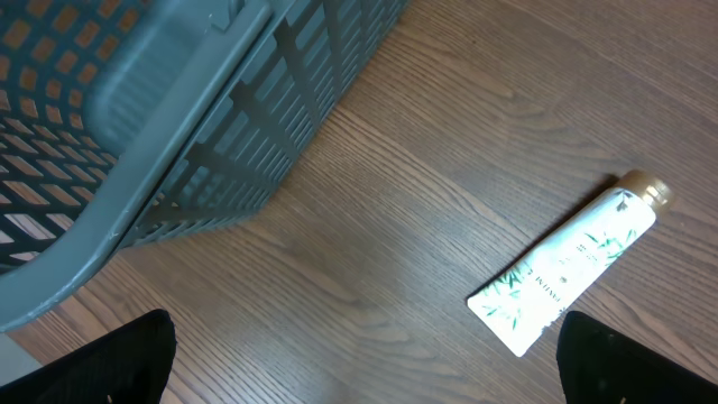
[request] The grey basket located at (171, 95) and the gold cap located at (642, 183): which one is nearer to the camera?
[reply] the grey basket
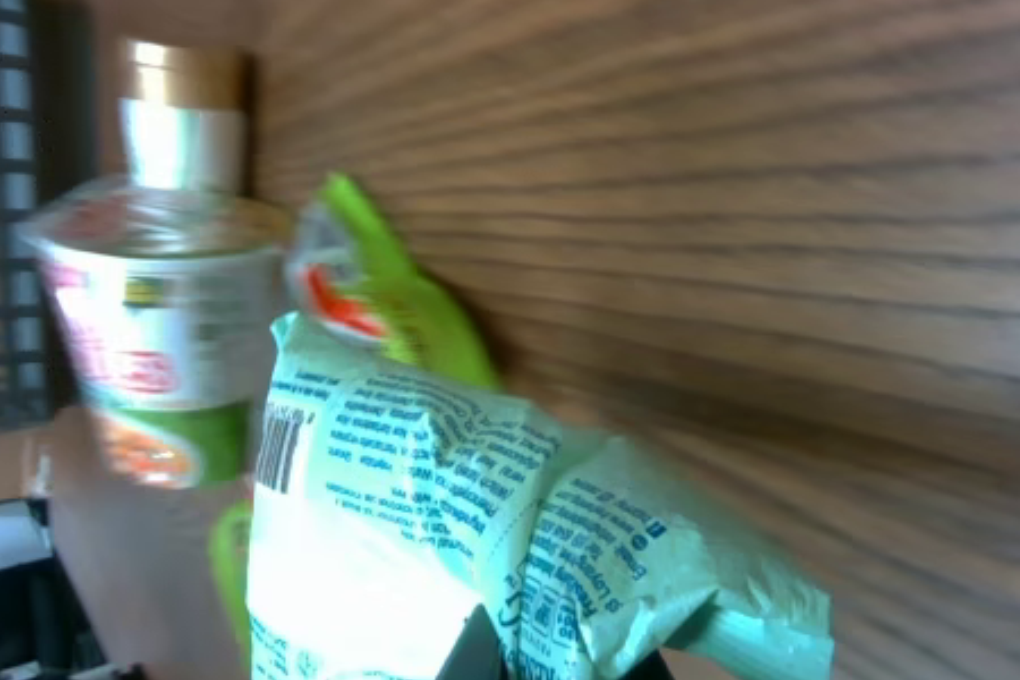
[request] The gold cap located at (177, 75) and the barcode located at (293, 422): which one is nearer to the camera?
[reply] the barcode
